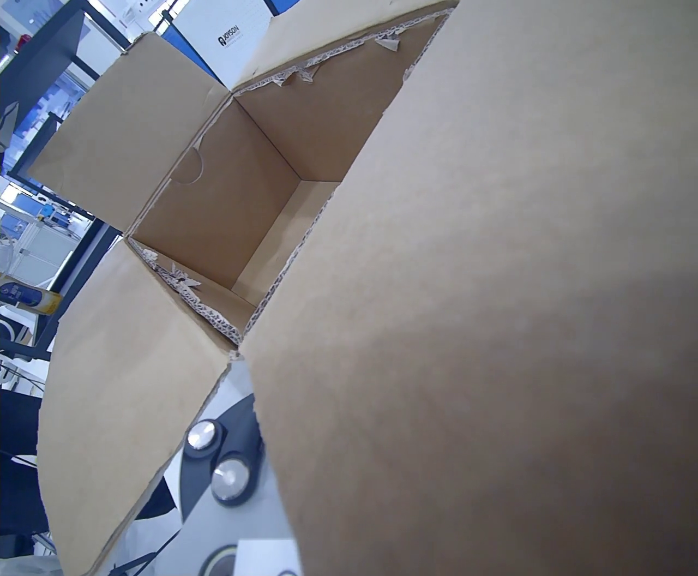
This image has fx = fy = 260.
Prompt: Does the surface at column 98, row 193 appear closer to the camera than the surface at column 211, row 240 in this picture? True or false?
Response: true

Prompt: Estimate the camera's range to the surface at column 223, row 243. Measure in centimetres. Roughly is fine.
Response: 39 centimetres

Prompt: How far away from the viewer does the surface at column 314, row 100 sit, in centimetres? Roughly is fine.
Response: 27 centimetres

